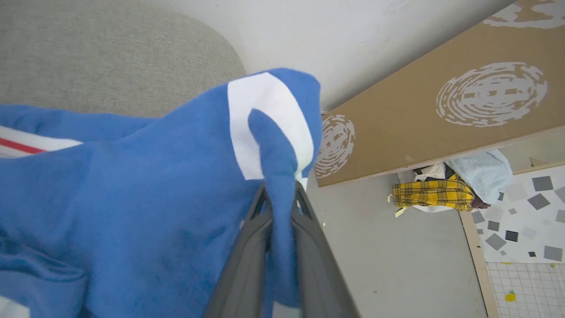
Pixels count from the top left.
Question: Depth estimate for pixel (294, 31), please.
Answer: ~43.5 centimetres.

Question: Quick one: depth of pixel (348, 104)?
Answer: ~66.0 centimetres.

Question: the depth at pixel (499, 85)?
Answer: ~38.0 centimetres.

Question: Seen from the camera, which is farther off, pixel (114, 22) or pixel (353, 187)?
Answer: Pixel (353, 187).

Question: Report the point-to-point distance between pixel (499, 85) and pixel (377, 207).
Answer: ~56.7 centimetres.

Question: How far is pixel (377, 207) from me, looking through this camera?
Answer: ~84.3 centimetres.

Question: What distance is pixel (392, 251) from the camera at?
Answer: ~80.3 centimetres.

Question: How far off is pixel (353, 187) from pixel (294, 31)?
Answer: ~57.7 centimetres.

